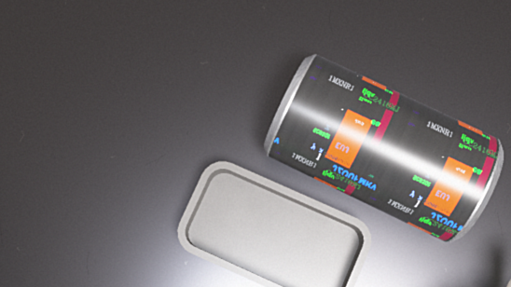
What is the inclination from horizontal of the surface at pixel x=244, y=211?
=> 0°
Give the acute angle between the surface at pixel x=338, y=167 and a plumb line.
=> 40°
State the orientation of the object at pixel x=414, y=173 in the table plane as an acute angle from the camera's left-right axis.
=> 26°
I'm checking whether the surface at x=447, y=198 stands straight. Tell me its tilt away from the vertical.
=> 60°
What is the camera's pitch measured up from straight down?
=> 10°
